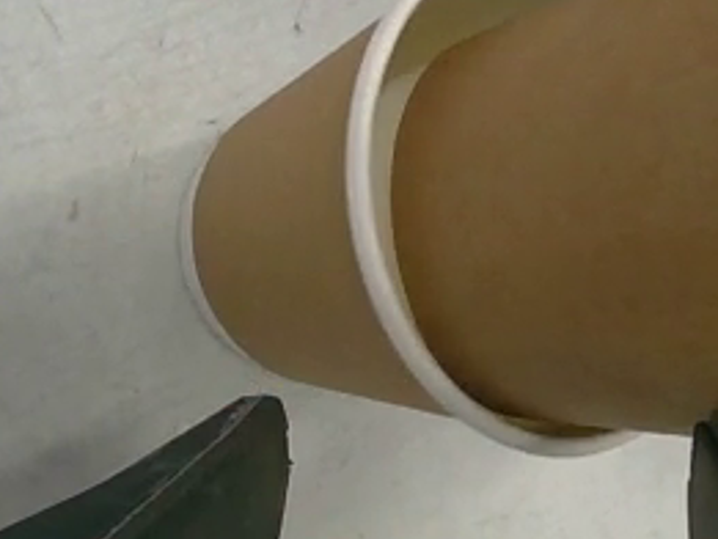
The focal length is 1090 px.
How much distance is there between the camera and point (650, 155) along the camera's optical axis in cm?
12.6

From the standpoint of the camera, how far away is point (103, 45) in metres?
0.237

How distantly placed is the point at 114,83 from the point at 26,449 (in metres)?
0.077

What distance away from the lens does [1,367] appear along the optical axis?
0.721 ft

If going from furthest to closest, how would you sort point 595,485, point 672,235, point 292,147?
point 595,485 → point 292,147 → point 672,235

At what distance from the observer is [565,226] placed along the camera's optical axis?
5.35 inches

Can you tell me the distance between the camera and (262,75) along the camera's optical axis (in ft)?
0.840

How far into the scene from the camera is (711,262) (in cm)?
12.1

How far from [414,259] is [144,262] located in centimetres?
9.2

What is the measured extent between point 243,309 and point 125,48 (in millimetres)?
63

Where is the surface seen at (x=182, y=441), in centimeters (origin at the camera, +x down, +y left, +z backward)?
(2.0, 2.0, -12.9)

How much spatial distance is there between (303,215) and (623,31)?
65 mm

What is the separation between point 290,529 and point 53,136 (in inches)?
3.90

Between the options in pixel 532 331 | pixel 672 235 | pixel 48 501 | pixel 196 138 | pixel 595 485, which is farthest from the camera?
pixel 595 485

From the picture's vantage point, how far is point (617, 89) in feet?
0.433

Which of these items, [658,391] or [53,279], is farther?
[53,279]

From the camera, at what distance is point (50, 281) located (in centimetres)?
22.6

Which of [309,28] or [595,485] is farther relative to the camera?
[595,485]

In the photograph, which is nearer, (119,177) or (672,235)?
(672,235)

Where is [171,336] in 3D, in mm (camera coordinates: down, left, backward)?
(15, 39, -239)

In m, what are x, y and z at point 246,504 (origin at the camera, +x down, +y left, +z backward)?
(0.028, 0.013, -0.133)

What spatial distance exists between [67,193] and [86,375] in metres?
0.037

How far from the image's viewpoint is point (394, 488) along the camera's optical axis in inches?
10.44
